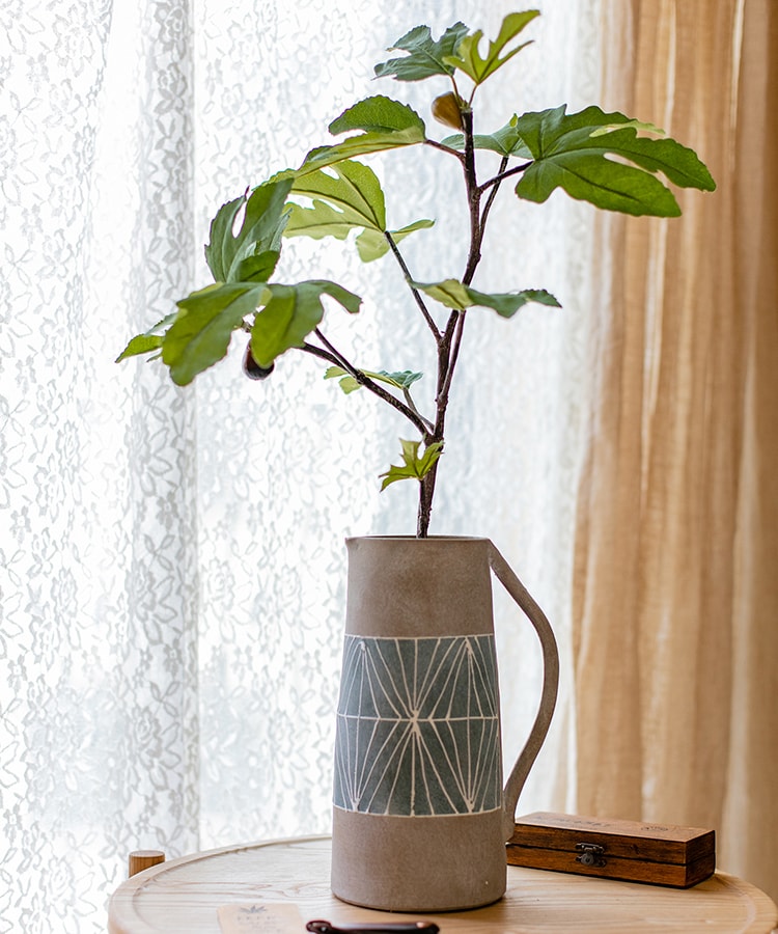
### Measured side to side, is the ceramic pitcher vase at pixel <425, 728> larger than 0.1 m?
yes

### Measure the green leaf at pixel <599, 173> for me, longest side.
The real-world length of the green leaf at pixel <599, 173> comes to approximately 0.14 m.

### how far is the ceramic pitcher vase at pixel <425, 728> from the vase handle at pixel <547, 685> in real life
Between the vase handle at pixel <547, 685> and the ceramic pitcher vase at pixel <425, 728>, the distance is 0.13 m.

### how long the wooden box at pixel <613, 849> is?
In the real world, the longest dimension of the wooden box at pixel <613, 849> is about 0.17 m.

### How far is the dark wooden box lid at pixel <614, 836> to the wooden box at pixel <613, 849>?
The distance of the dark wooden box lid at pixel <614, 836> from the wooden box at pixel <613, 849> is about 0.01 m.

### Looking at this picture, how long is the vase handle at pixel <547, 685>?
Physically, the vase handle at pixel <547, 685> is about 0.23 m in length.

